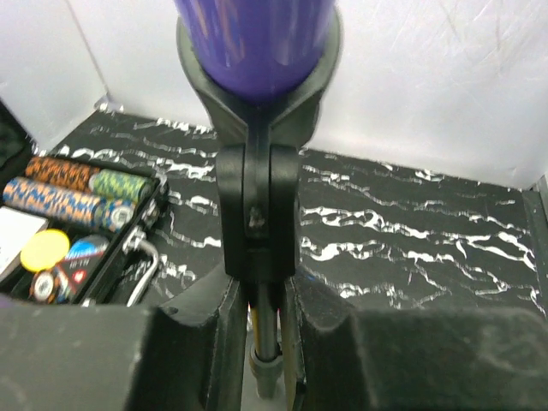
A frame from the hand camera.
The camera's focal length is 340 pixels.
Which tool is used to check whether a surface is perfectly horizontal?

A spirit level.

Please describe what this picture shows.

A black gripper is in front of a glossy purple object above a black surface with white marbling, with an open black case of colorful cylindrical items on the left and pale walls behind.

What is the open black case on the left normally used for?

It is normally used for storing and carrying items.

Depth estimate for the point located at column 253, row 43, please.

71mm

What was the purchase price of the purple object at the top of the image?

The photo cannot show that.

